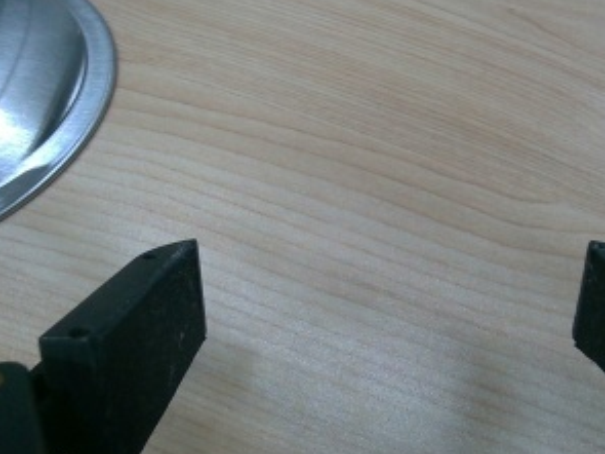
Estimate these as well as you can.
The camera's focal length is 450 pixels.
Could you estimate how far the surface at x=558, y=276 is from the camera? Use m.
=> 0.128 m
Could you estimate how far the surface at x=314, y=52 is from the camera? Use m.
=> 0.177 m
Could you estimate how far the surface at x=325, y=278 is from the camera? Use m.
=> 0.132 m
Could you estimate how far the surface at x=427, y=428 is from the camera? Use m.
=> 0.110 m
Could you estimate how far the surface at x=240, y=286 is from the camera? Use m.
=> 0.132 m
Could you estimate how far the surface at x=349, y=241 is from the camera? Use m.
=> 0.137 m
